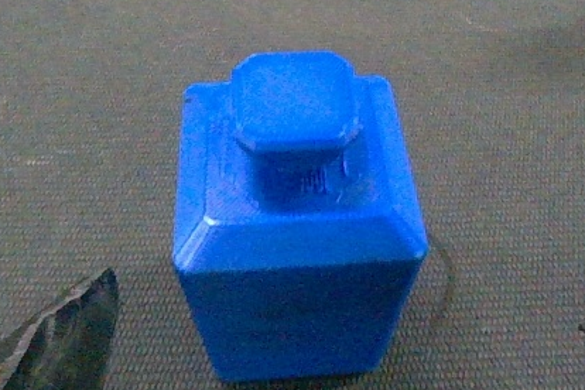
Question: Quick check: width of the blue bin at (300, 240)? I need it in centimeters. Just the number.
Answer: 4.4

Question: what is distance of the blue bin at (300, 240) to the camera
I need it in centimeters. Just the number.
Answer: 10.0

